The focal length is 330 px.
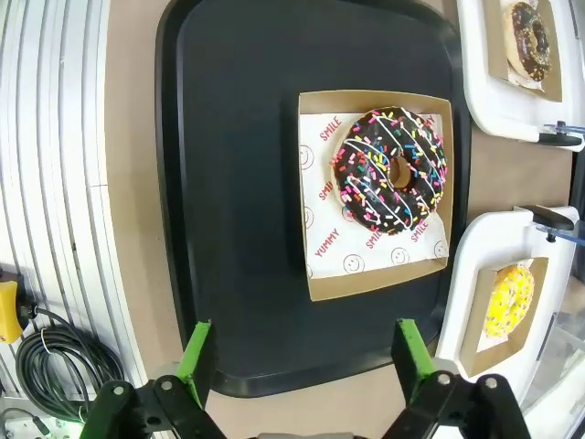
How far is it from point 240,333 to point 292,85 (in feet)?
0.656

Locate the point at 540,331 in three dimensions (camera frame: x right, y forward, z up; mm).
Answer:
(422, 429, -179)

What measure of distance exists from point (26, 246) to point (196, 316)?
0.254 metres

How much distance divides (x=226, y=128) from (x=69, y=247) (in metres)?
0.256

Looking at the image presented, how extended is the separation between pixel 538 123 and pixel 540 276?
0.200 m

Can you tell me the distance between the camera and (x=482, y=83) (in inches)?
10.26

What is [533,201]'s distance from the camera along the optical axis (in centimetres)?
35.1

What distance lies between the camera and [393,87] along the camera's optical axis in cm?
25.0

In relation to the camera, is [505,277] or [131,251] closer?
[131,251]

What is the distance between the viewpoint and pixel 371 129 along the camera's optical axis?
0.213m

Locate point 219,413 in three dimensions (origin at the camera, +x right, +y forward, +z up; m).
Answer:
(-0.070, 0.276, -0.179)

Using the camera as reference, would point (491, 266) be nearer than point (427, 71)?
No

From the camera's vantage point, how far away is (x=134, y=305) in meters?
0.230

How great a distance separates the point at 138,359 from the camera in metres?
0.378

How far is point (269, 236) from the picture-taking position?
25.0cm

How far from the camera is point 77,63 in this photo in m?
0.277

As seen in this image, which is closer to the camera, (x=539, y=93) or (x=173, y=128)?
(x=173, y=128)

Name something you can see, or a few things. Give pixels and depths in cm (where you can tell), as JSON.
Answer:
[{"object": "yellow donut", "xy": [509, 298], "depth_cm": 31.2}, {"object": "coiled cable", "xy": [55, 361]}, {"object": "chocolate crumb donut", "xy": [530, 41], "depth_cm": 25.0}, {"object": "counter", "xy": [129, 183], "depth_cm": 20.9}, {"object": "black tray", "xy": [229, 183], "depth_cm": 23.1}]
